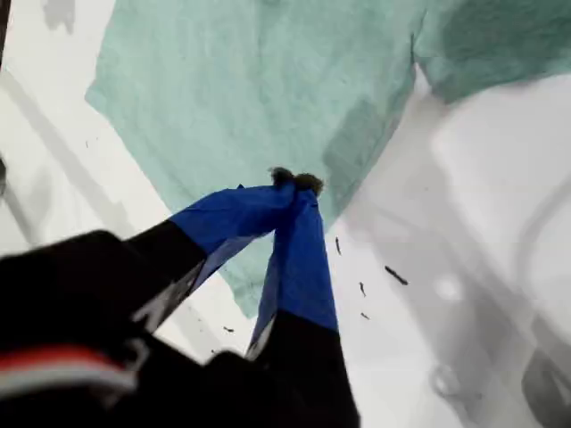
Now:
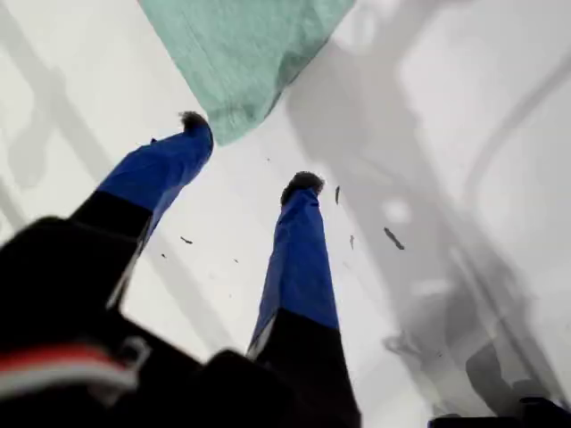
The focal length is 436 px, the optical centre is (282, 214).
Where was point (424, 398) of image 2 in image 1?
out of view
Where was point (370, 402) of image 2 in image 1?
out of view
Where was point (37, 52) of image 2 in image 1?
[107, 196]
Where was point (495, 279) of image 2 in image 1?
[496, 292]
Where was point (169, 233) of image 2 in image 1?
[213, 324]
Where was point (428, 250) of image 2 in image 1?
[428, 278]
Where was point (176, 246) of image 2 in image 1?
[216, 333]
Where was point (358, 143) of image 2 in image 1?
[344, 197]
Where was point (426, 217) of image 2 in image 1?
[416, 246]
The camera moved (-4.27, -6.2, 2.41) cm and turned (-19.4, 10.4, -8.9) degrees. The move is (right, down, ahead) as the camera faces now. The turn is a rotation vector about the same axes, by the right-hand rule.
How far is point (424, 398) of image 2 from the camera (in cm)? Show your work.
Match in image 1: out of view, so can't triangulate
Depth by eye ≈ 28.3 cm
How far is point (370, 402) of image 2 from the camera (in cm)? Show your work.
Match in image 1: out of view, so can't triangulate
Depth by eye ≈ 30.7 cm
